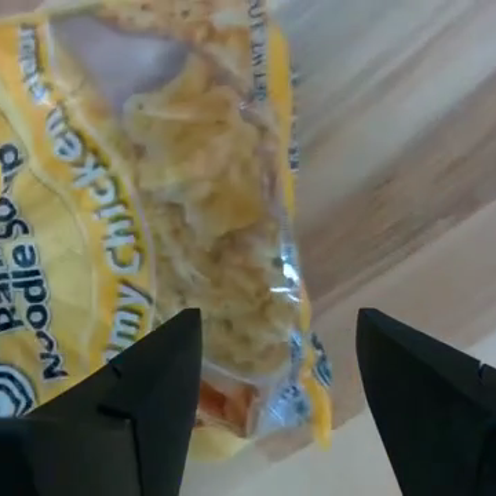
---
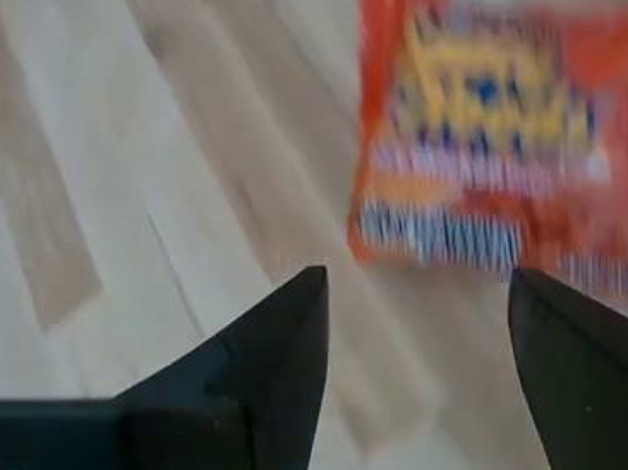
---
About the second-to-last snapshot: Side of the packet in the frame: left.
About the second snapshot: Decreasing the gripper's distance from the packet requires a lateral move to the right.
